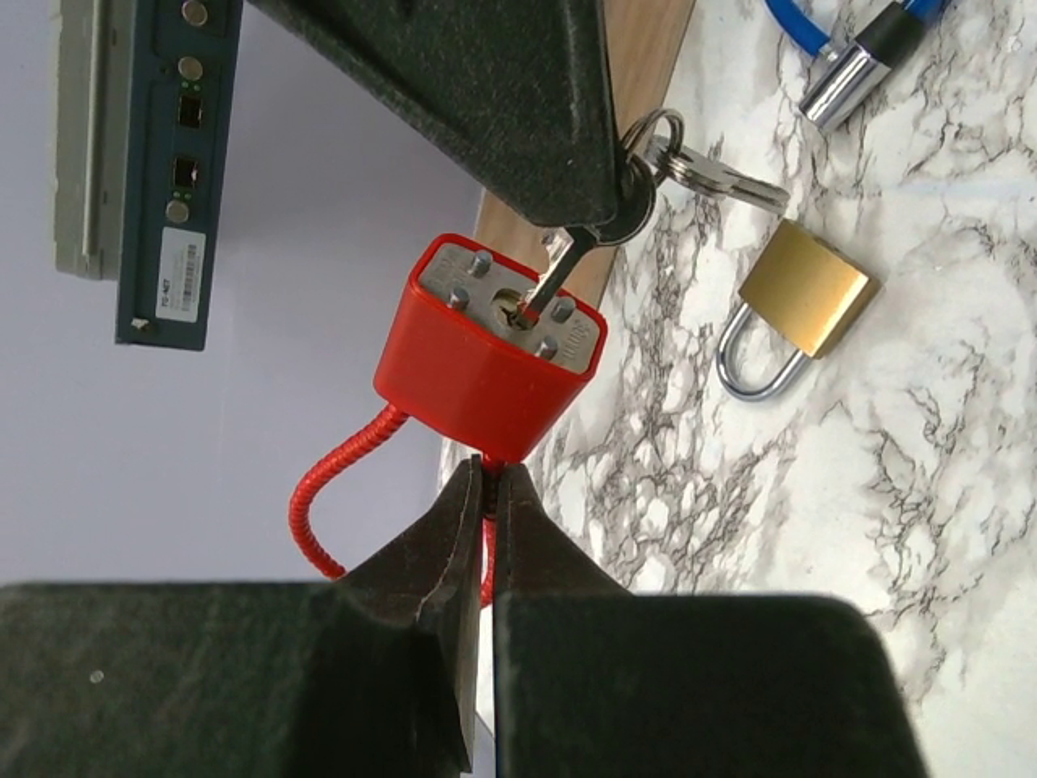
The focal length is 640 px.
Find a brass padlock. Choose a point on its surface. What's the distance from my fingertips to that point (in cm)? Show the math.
Where the fingertips would meet: at (495, 477), depth ≈ 14.9 cm
Brass padlock: at (804, 287), depth ≈ 34.1 cm
Ahead = object depth - fingertip depth = 34.1 - 14.9 = 19.2 cm
Right of the fingertips ≈ 15.8 cm
Down from the fingertips ≈ -7.8 cm
Straight-line distance = √(ahead² + right² + down²) = √(19.2² + 15.8² + (-7.8)²) = 26.1 cm
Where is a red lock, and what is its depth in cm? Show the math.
Location: (488, 381)
Edges: (399, 308), (574, 396)
Size in pixels = √((574 - 399)² + (396 - 308)²) = 196 px
Actual size ≈ 3.3 cm
Depth = focal length × actual size / size in pixels = 640 × 3.3 / 196 = 10.8 cm
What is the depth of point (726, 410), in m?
0.400
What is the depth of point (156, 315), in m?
0.343
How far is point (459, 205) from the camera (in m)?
0.697
